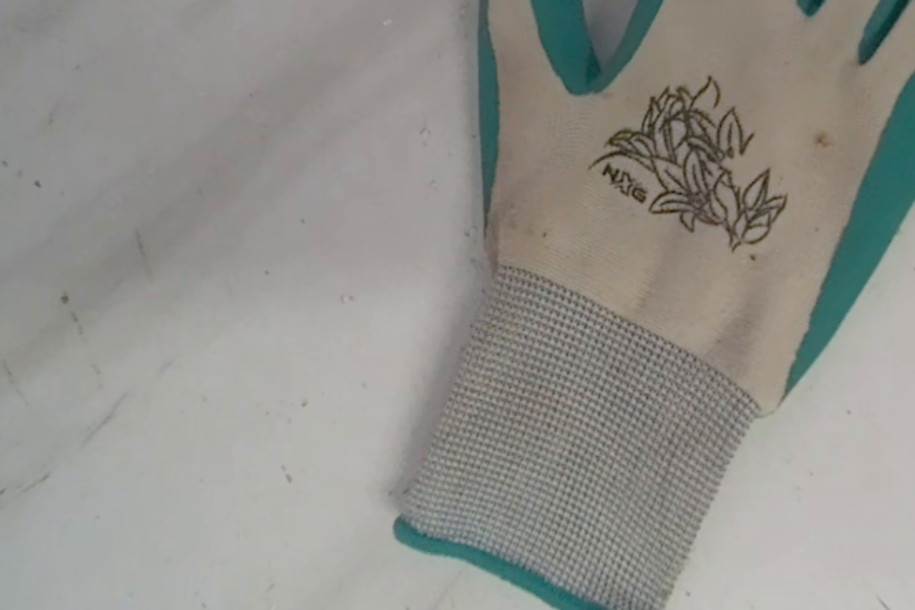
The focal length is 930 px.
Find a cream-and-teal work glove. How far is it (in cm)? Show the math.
Pixel: (705, 148)
Edges: (478, 38), (885, 247)
Apparent size = √((885 − 478)² + (247 − 38)²) = 458 px
Real size ≈ 11.3 cm
Distance from the camera = focal length × real size ÷ apparent size = 930 × 11.3 ÷ 458 = 22.9 cm
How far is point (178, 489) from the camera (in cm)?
24.6
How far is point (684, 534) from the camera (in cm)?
22.8
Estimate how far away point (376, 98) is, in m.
0.251
